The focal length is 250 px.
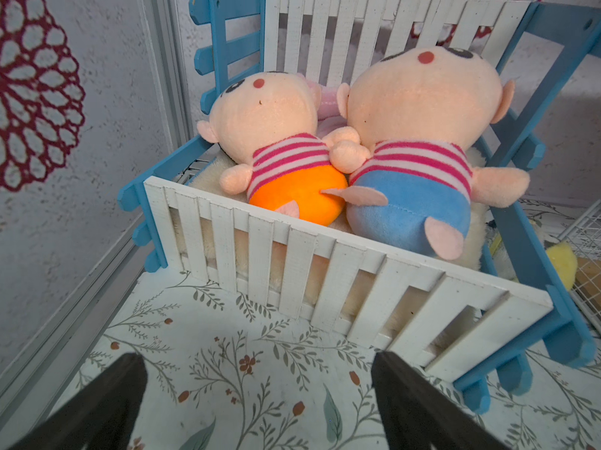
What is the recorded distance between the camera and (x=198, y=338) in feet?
0.673

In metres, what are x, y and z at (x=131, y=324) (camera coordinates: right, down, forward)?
(-0.150, 0.083, 0.204)

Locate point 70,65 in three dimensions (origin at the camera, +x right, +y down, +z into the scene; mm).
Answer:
(-225, -148, 216)

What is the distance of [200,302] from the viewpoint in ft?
0.748

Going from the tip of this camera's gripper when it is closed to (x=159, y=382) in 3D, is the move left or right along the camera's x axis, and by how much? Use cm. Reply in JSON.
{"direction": "left", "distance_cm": 9.3}

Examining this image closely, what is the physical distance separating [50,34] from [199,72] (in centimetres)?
13.1

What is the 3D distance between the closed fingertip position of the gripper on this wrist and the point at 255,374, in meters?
0.117

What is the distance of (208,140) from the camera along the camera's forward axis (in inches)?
9.80

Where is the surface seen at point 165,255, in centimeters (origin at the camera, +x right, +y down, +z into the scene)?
(-13.8, 2.9, 24.0)

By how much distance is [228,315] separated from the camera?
22.4cm

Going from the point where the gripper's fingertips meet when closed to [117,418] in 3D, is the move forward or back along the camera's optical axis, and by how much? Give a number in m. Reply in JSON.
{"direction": "back", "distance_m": 0.026}

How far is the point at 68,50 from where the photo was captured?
213mm

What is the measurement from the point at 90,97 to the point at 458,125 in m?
0.349

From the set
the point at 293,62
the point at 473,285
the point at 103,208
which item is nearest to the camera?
the point at 473,285

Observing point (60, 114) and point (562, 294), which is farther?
point (60, 114)

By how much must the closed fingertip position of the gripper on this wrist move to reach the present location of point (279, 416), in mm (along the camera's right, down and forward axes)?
(-2, 77, 83)

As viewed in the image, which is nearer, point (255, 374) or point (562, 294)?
point (562, 294)

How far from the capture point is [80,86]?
0.754 ft

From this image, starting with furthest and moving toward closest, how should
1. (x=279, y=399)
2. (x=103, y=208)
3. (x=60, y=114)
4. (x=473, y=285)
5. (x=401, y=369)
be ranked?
(x=103, y=208) > (x=60, y=114) > (x=279, y=399) > (x=473, y=285) > (x=401, y=369)

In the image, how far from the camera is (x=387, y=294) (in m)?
0.179

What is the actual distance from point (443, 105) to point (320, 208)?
0.363 feet

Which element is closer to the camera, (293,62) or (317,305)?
(317,305)

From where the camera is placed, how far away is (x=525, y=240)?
19.8 centimetres

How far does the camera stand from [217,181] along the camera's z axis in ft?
0.832

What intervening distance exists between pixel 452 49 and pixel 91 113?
34.8 cm

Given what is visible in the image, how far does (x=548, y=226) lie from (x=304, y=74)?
1.291ft

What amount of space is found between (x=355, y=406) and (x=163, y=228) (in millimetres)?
205
